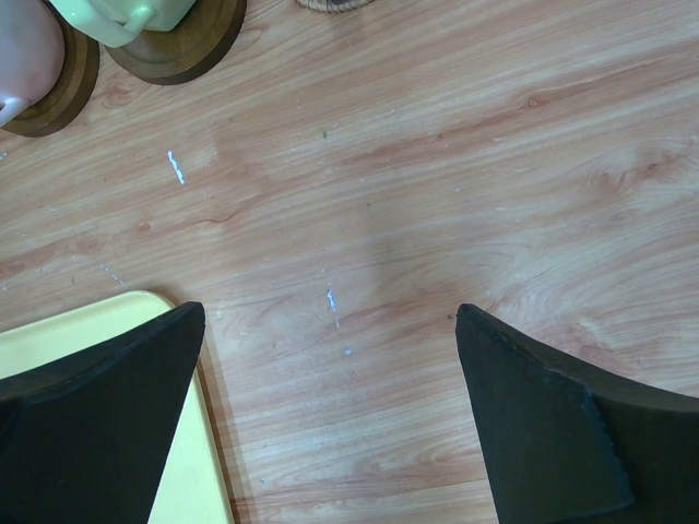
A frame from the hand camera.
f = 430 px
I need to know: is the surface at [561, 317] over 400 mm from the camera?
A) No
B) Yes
A)
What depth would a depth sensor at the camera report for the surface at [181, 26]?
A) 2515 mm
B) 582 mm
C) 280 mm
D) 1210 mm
C)
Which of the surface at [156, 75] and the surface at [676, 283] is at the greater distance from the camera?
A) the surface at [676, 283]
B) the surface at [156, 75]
B)
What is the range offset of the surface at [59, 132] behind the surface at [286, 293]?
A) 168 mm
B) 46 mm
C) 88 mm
B)
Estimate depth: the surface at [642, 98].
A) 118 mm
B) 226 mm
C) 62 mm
B)
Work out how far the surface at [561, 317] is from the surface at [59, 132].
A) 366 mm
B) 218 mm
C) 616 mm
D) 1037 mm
A)
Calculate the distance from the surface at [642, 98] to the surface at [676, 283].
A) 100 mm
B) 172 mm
A)
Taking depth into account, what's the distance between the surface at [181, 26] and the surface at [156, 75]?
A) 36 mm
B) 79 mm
A)
